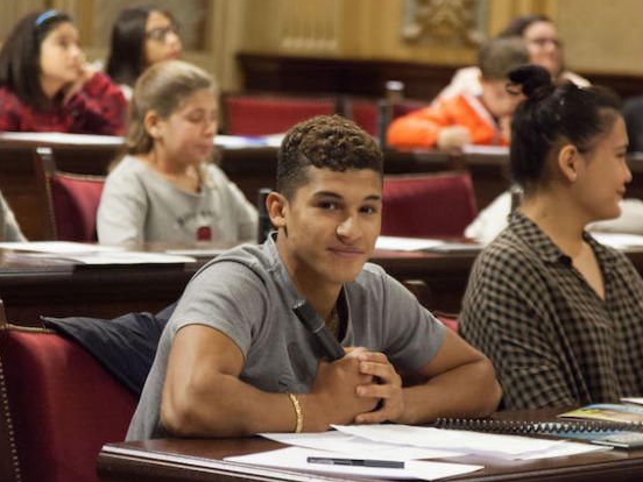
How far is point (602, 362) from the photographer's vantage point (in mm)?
4756

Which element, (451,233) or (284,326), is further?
(451,233)

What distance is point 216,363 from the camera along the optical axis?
366 cm

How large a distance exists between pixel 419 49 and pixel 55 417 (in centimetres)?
1076

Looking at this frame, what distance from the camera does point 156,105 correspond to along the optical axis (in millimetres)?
6929

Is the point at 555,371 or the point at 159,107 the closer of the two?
the point at 555,371

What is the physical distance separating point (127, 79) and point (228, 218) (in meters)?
3.16

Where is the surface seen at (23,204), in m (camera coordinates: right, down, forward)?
(-0.87, -0.11, 8.16)

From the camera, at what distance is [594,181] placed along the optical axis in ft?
16.0

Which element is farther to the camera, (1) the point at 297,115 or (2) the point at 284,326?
(1) the point at 297,115

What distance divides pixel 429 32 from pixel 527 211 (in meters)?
9.95

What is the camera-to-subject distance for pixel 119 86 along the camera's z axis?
9755 millimetres

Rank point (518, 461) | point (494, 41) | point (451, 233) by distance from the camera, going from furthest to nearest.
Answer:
1. point (494, 41)
2. point (451, 233)
3. point (518, 461)

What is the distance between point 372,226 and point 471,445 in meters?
0.42

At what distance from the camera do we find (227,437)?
364 centimetres

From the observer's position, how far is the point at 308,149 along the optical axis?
3986 millimetres

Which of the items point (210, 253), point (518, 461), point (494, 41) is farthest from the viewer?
point (494, 41)

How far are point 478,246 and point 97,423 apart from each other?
269cm

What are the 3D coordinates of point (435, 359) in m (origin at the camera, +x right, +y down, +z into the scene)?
(0.17, 0.18, 4.17)

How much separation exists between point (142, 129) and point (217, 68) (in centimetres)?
722

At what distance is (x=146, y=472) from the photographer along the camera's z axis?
3.40 m

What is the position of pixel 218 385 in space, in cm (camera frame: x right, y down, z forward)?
(-13, 19, 361)

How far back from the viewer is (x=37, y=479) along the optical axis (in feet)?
13.4
